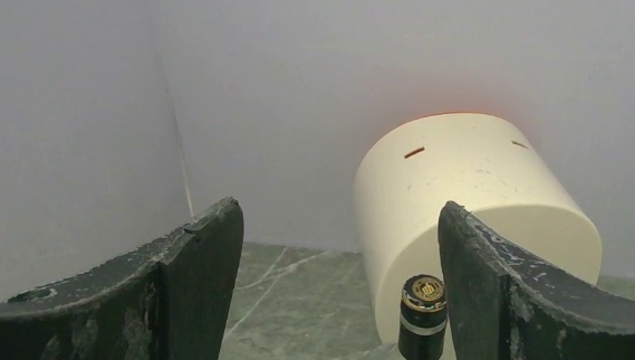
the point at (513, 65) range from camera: 52.9 cm
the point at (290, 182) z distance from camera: 68.9 cm
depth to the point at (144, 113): 61.2 cm
